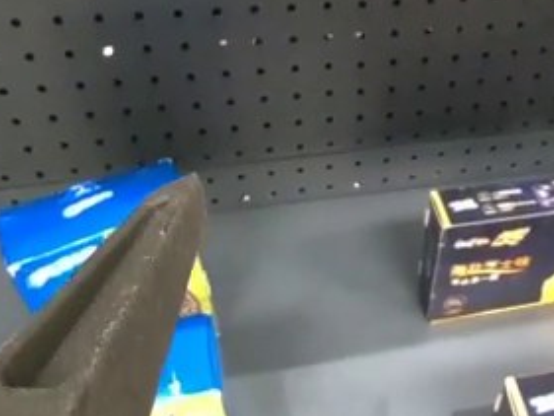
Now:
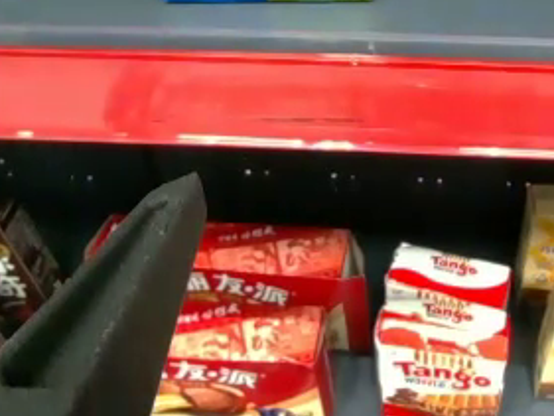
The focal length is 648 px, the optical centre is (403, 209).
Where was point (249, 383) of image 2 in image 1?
out of view
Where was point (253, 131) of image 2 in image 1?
out of view
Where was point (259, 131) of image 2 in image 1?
out of view
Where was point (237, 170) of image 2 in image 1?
out of view
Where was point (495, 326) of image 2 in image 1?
out of view
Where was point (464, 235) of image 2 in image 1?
out of view
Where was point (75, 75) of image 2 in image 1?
out of view
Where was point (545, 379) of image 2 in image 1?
out of view
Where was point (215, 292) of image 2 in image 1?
out of view
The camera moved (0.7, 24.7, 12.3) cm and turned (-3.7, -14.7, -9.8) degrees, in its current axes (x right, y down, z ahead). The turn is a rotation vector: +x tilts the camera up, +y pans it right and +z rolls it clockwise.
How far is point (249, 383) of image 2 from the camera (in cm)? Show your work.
Match in image 1: out of view, so can't triangulate
Depth by eye ~ 56.8 cm
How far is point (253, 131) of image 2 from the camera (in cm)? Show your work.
Match in image 1: out of view, so can't triangulate
Depth by eye ~ 29.0 cm
